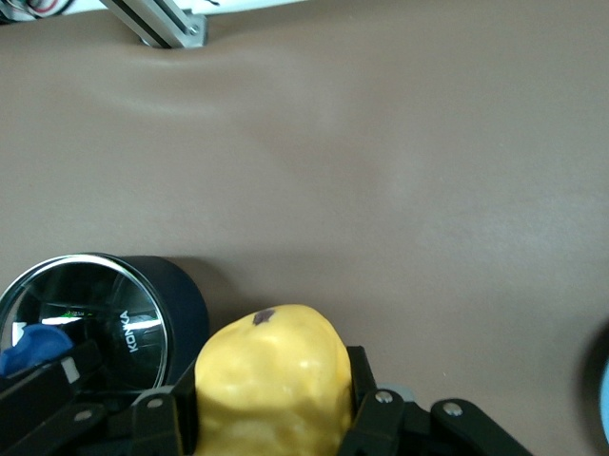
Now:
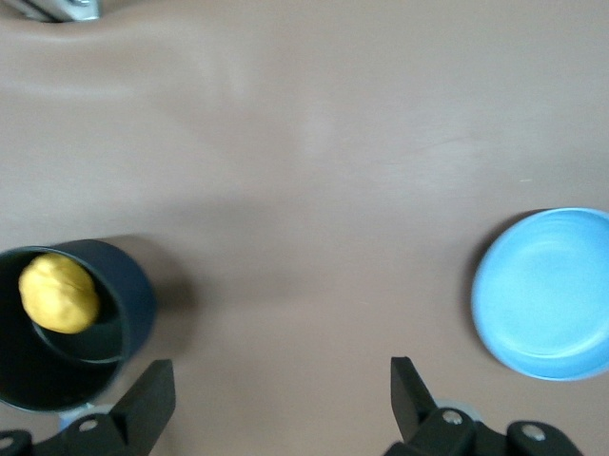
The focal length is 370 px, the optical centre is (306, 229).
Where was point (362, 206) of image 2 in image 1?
[452, 257]
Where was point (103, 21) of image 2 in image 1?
[207, 48]
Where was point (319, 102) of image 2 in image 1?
[414, 137]
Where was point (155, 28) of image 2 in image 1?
[254, 56]
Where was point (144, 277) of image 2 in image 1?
[202, 304]
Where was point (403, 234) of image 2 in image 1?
[501, 296]
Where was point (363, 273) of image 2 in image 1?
[447, 336]
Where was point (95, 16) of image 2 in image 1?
[201, 44]
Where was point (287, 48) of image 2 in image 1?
[385, 80]
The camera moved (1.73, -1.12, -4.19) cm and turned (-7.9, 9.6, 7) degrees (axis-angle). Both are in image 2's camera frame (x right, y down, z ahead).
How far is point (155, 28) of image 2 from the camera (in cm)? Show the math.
In image 1: (254, 56)
Lens distortion: small
Without the rotation = (254, 56) rotated by (7.9, -9.6, -7) degrees = (154, -8)
Shift in y = -8 - 28 = -36 px
Pixels from centre = -8 - 229 = -237 px
Depth = (focal length * move down - pixels from centre * move ahead) / shift = (370 * (-1.12) - (-237) * (-4.19)) / (-36) = (-414.4 - 993.03) / (-36) = -1407.43 / (-36) = 39.1 cm
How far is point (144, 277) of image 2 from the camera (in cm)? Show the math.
In image 1: (202, 304)
Lens distortion: small
Without the rotation = (202, 304) rotated by (7.9, -9.6, -7) degrees = (142, 271)
Shift in y = 271 - 277 = -6 px, too small to triangulate
Estimated depth ~ 42.4 cm
